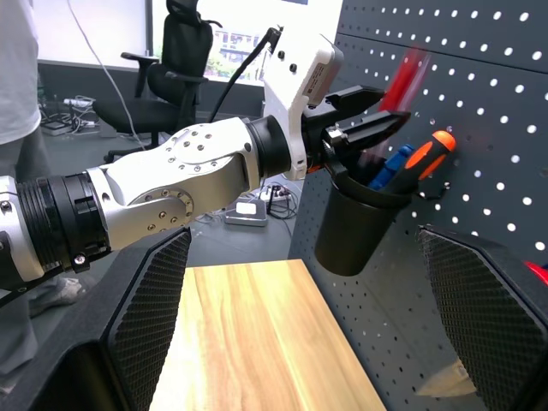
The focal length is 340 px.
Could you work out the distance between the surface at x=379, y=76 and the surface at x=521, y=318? About 38.2 centimeters.
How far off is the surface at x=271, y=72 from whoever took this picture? Its depth is about 23.4 centimeters.
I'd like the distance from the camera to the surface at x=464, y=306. Roughly 8.1 centimeters from the viewpoint.
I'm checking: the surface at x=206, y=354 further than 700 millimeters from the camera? no
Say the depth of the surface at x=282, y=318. 52.5 centimeters from the camera.
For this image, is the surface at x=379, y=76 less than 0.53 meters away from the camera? yes
